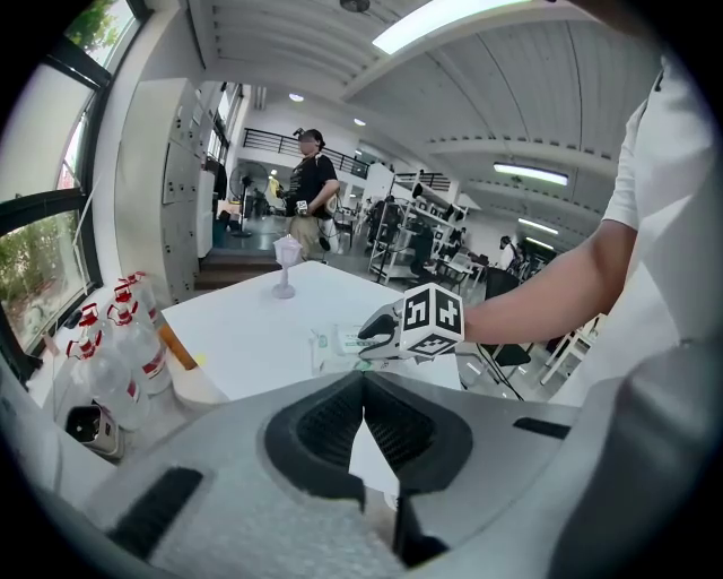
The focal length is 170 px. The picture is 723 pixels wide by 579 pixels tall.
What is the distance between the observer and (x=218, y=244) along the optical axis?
215.1 centimetres

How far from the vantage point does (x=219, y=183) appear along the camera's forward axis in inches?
95.52

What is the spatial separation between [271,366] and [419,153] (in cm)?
412.1

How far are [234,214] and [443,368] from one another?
4.48m

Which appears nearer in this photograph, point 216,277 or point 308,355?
point 308,355

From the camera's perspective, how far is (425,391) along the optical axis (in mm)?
74

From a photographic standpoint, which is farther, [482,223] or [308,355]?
[482,223]

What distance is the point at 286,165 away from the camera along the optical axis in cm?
579.2

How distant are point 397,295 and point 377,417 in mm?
694

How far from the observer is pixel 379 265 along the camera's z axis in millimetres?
3366

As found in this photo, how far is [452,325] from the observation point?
0.665 feet

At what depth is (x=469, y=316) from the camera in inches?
10.04

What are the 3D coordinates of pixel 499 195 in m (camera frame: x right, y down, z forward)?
(3.541, -2.361, 3.331)

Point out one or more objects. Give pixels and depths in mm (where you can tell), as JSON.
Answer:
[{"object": "person", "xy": [307, 191]}, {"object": "pack", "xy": [333, 338], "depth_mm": 346}]

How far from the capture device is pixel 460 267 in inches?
132.50

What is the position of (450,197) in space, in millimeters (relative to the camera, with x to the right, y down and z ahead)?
(2347, -2378, 3903)

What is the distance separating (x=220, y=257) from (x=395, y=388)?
8.981 feet

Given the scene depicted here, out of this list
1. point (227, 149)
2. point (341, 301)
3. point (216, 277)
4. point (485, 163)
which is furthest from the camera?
point (227, 149)
